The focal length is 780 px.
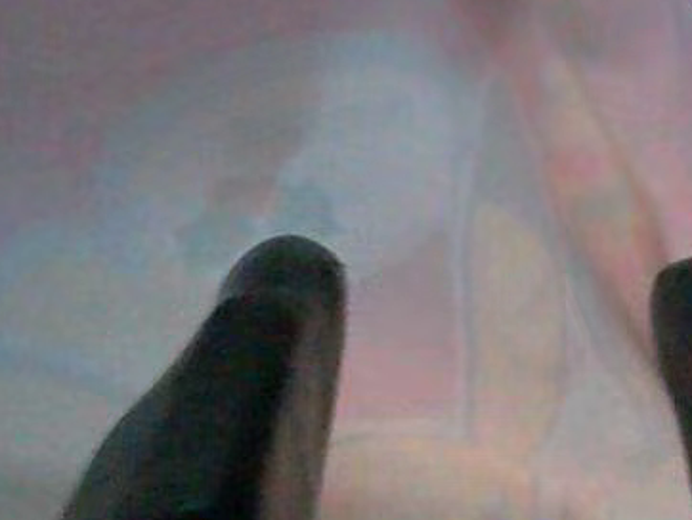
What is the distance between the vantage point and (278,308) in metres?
0.080

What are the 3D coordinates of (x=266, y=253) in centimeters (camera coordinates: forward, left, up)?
(9.6, 0.9, 0.1)

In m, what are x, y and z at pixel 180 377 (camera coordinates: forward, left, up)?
(0.071, 0.014, -0.010)

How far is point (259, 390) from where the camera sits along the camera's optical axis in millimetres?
68

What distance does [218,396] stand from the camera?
0.221 feet

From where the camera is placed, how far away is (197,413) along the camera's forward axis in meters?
0.066

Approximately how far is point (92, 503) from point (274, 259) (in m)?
0.038

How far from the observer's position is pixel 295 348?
0.245 feet

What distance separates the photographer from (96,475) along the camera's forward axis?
65 mm

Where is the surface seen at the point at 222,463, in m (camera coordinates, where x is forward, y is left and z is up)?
(0.062, 0.009, -0.016)

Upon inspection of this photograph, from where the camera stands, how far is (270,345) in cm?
7.4

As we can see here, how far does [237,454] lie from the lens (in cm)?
6.3

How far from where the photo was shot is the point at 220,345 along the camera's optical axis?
7.4 cm
